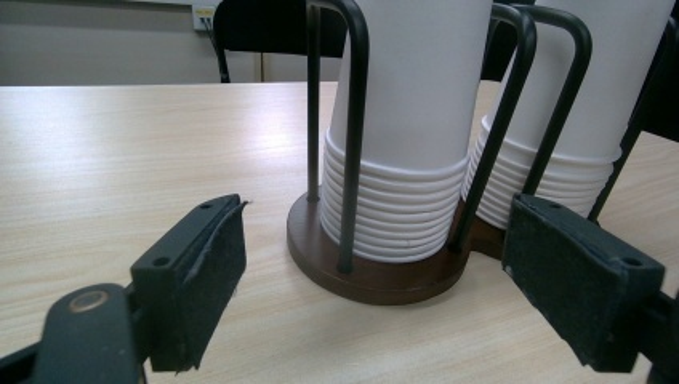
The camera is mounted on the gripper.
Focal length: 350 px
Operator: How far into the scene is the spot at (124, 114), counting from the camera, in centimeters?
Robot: ~35.6 cm
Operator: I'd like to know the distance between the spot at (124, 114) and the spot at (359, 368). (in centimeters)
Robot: ~35.0 cm
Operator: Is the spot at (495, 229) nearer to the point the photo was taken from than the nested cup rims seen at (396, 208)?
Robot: Nope
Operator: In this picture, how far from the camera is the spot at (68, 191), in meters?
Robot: ~0.230 m
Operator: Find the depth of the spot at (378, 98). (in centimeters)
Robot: ~14.3 cm
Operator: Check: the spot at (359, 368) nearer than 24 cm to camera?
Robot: Yep
